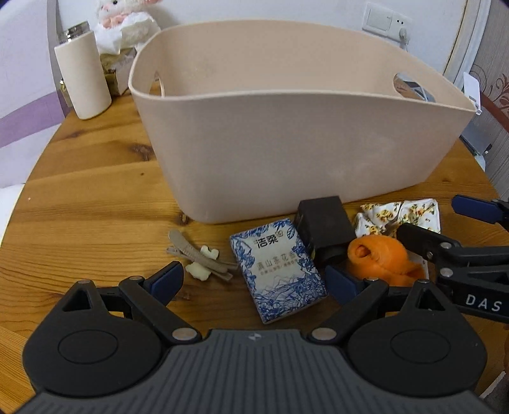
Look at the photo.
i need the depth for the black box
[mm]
Close to 159 millimetres.
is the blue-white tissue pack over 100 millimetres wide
no
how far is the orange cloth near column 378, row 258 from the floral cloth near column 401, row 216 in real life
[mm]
It's about 58 millimetres.
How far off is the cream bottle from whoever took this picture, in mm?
Roughly 232 millimetres.
